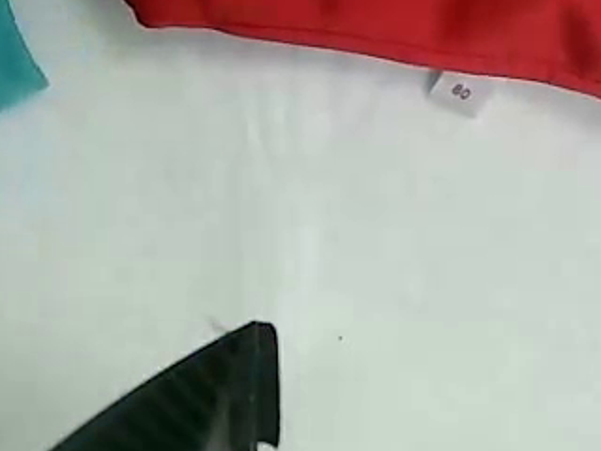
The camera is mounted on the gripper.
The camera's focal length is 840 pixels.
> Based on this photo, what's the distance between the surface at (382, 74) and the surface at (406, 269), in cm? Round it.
About 5 cm
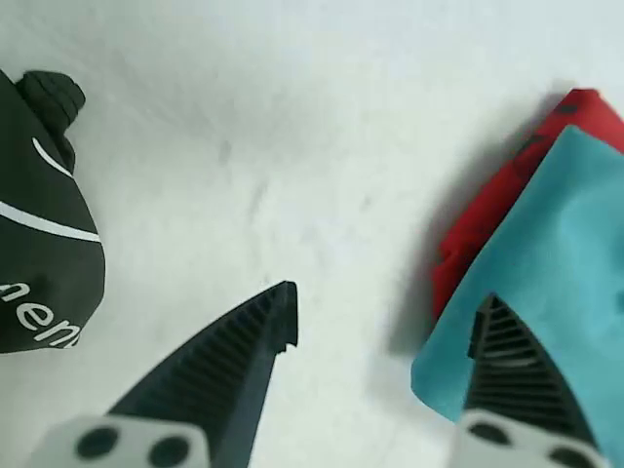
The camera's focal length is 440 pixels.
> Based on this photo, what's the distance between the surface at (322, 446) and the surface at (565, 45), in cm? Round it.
About 24 cm
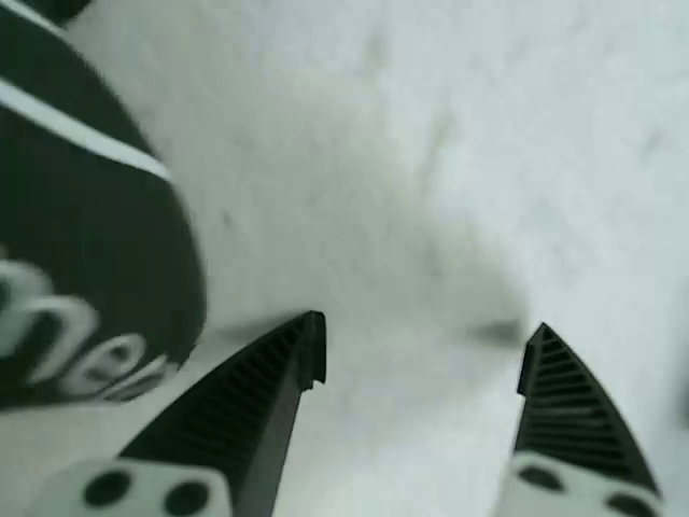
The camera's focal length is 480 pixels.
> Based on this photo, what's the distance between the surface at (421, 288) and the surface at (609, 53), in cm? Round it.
About 7 cm
